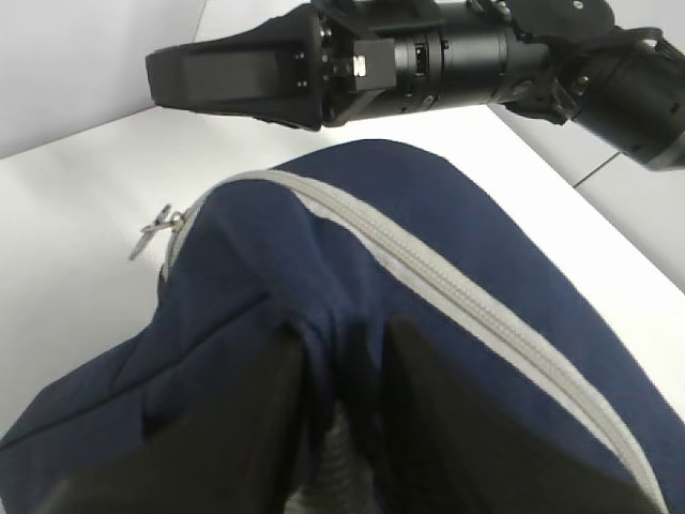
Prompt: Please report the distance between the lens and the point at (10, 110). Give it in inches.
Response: 13.5 inches

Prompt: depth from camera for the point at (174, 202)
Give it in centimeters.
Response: 40.4 centimeters

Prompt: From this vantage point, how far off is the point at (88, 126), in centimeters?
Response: 41.5 centimeters

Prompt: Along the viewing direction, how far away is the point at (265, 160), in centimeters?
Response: 47.9 centimeters

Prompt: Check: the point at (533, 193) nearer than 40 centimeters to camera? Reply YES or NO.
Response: NO

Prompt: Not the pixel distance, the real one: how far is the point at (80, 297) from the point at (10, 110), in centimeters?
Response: 13.1 centimeters

